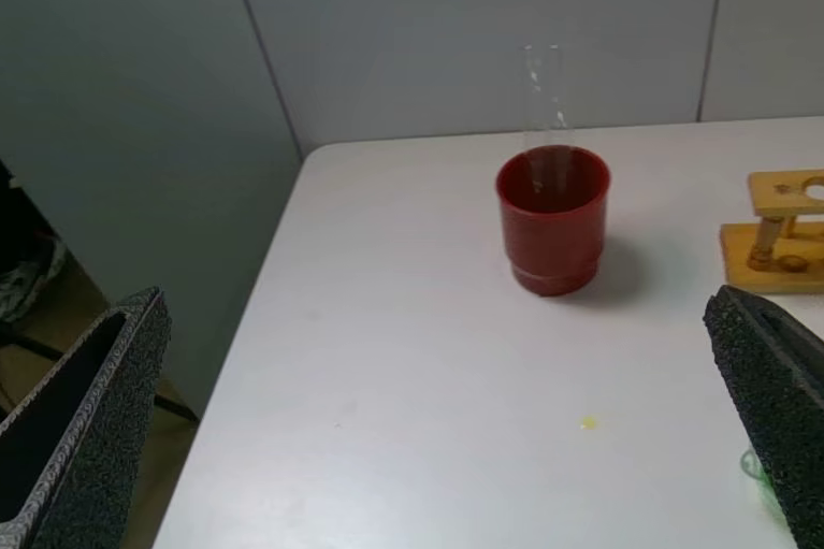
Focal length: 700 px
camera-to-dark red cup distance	51.5 centimetres
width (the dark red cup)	7.1 centimetres
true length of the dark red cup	11.3 centimetres
